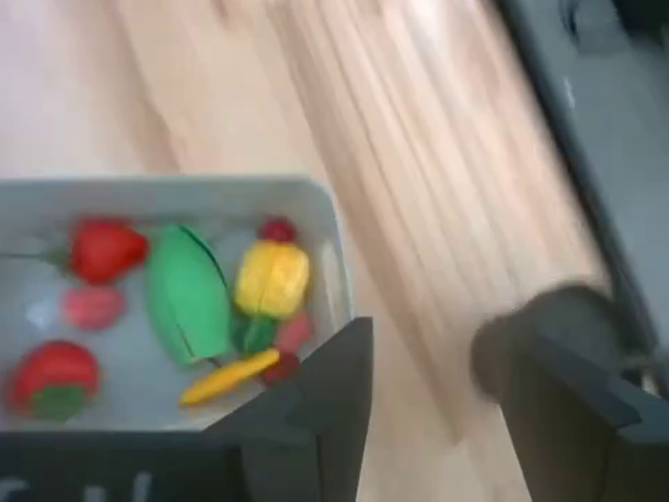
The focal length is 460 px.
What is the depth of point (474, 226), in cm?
43.6
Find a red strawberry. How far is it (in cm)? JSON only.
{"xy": [110, 248], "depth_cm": 27.5}
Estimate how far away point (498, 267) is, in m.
0.44
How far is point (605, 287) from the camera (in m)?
0.51
